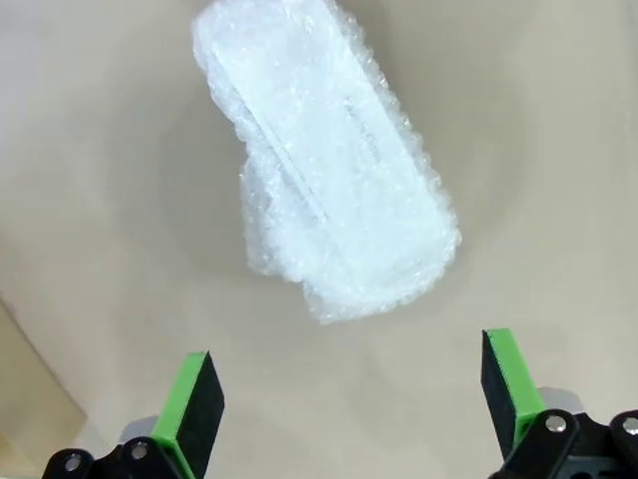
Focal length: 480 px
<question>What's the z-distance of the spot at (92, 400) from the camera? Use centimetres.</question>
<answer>~39.3 cm</answer>
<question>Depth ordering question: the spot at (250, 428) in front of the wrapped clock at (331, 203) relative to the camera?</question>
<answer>no</answer>
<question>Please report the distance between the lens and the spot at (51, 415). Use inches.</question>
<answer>~14.3 in</answer>
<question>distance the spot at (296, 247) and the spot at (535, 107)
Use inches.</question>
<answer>~6.3 in</answer>
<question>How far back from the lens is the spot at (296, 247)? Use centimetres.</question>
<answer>~21.2 cm</answer>
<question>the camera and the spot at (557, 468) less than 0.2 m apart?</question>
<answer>yes</answer>
